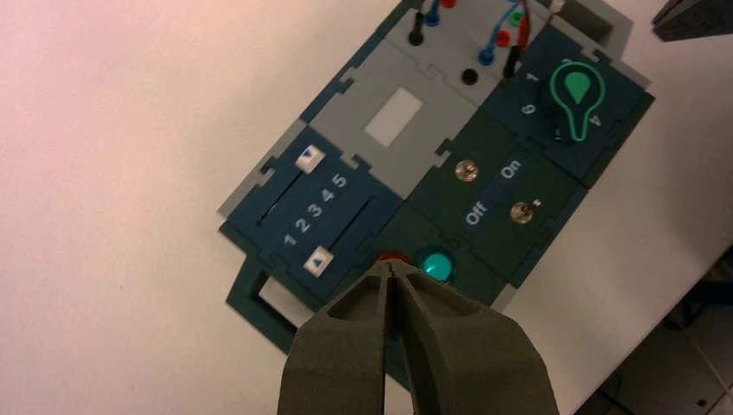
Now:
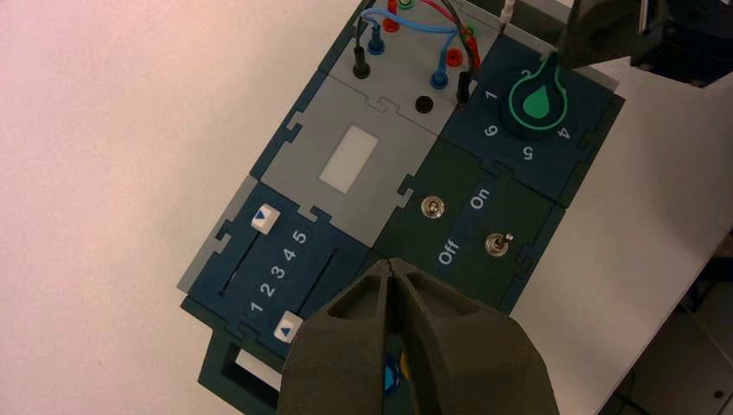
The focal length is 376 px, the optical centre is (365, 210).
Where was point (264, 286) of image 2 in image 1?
[299, 221]
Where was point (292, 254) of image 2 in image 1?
[330, 196]
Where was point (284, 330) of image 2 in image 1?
[316, 262]
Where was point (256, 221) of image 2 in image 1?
[300, 161]
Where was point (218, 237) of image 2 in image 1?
[262, 171]
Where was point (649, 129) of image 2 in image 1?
[669, 138]
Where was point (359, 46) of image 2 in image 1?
[420, 13]
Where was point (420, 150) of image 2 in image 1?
[461, 118]
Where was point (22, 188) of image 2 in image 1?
[70, 112]
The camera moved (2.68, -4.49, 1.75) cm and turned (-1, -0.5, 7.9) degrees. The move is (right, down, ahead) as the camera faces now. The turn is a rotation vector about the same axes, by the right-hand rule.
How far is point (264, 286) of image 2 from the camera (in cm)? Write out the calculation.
Match in image 1: (299, 221)
Lens distortion: small
Without the rotation = (299, 221) rotated by (1, 0.5, -7.9) degrees = (304, 223)
Shift in y = 223 - 286 = -63 px
Pixels from centre = 223 - 210 = 13 px
Depth = (focal length * move down - pixels from centre * move ahead) / shift = (376 * (-4.49) - 13 * 1.75) / (-63) = (-1688.24 - 22.75) / (-63) = -1710.99 / (-63) = 27.2 cm
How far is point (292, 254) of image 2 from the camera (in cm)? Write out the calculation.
Match in image 1: (330, 196)
Lens distortion: small
Without the rotation = (330, 196) rotated by (1, 0.5, -7.9) degrees = (331, 194)
Shift in y = 194 - 254 = -60 px
Pixels from centre = 194 - 210 = -16 px
Depth = (focal length * move down - pixels from centre * move ahead) / shift = (376 * (-4.49) - (-16) * 1.75) / (-60) = (-1688.24 - (-28)) / (-60) = -1660.24 / (-60) = 27.7 cm
